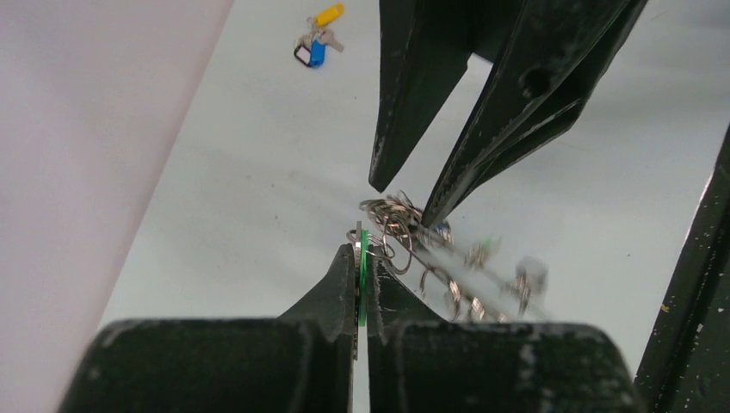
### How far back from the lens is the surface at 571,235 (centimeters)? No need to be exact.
36 centimeters

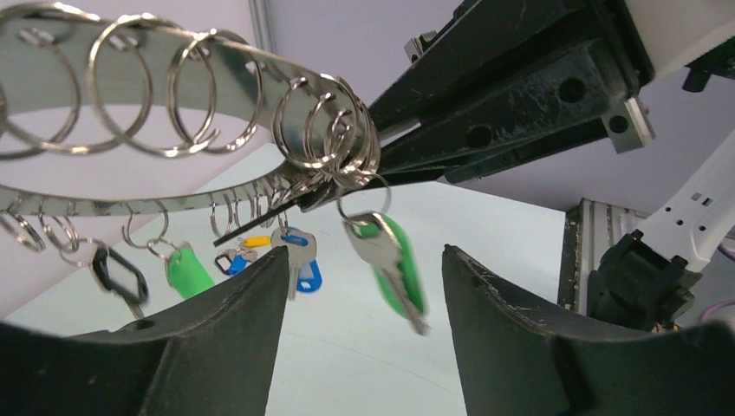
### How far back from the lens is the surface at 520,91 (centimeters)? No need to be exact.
12 centimeters

